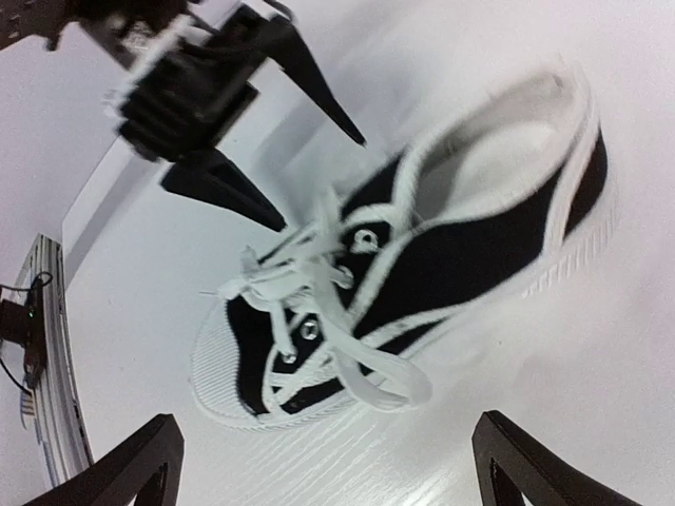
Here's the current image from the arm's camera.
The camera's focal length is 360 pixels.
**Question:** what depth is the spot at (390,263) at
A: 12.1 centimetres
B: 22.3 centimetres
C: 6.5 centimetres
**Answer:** A

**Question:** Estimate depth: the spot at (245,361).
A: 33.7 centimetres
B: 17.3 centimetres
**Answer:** B

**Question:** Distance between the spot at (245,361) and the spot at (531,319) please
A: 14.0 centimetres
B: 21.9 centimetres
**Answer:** A

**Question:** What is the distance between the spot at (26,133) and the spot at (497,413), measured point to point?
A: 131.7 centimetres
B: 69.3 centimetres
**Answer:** B

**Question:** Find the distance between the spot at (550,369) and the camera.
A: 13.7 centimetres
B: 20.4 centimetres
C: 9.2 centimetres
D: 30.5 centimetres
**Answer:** A

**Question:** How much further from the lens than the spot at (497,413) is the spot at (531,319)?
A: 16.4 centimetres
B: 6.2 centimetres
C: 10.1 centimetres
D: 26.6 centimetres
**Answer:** B

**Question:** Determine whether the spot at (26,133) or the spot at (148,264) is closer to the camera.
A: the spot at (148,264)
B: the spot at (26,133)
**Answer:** A

